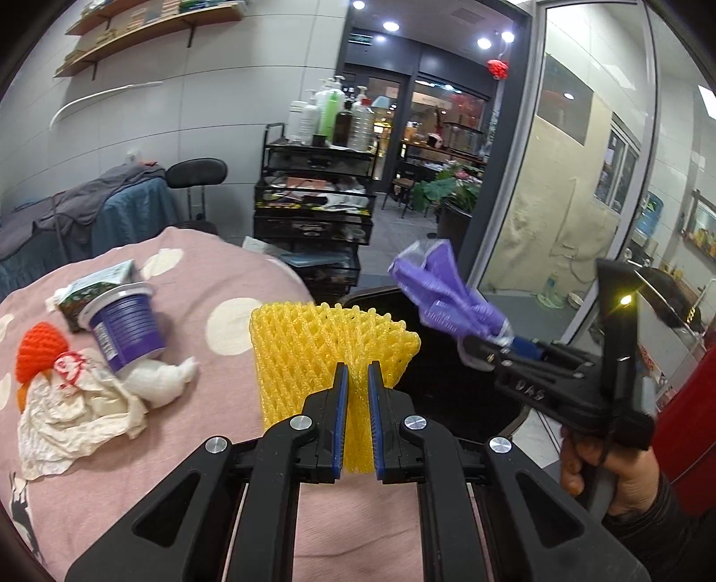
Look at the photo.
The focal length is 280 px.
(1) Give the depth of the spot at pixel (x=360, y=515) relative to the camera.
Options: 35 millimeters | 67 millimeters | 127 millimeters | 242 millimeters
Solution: 127 millimeters
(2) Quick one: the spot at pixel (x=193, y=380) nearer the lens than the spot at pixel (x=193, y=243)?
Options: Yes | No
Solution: Yes
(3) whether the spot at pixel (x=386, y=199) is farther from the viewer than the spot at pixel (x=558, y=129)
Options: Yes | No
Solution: Yes
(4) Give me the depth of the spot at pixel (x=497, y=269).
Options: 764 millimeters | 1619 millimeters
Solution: 1619 millimeters
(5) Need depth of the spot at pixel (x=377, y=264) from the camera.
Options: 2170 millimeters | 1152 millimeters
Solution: 2170 millimeters
